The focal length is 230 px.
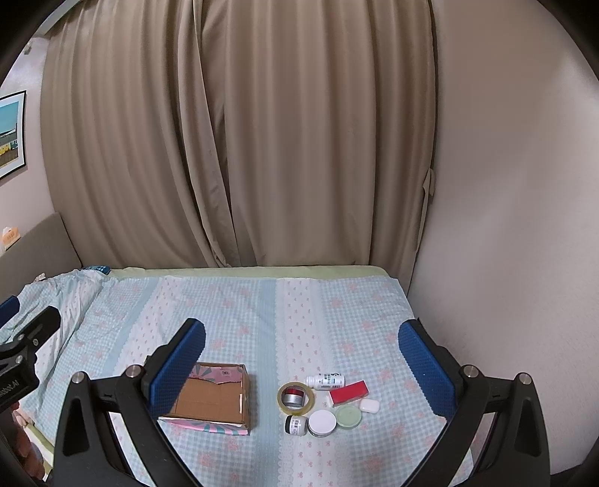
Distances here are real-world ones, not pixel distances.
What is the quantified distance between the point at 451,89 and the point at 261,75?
0.735 meters

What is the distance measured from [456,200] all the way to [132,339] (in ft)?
4.339

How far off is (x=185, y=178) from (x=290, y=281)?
62.6cm

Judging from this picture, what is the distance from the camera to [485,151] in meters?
0.503

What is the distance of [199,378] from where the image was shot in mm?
562

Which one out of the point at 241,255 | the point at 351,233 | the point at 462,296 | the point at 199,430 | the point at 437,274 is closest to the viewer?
the point at 199,430

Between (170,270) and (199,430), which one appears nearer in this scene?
(199,430)

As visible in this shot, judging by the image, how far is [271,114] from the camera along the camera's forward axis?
72.7 centimetres

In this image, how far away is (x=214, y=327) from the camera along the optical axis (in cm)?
75.0

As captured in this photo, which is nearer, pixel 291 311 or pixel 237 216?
pixel 291 311

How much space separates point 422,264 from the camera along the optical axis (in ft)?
3.168

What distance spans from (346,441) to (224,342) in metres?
0.487

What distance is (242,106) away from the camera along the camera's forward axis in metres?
0.734

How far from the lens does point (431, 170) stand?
31.29 inches

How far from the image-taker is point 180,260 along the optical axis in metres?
1.043

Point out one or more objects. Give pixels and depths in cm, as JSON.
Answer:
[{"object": "small dark jar", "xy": [296, 425], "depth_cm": 44.2}, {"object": "small white case", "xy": [369, 405], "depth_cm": 50.2}, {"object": "green lid", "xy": [349, 416], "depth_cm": 48.8}, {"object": "white bottle", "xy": [325, 380], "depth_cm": 55.2}, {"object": "bed", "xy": [262, 308], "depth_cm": 83.5}, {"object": "tape roll", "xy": [296, 398], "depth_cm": 51.5}]

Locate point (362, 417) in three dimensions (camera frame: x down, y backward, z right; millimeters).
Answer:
(429, -485, 165)

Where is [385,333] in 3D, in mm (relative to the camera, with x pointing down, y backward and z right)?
(270, -721, 291)
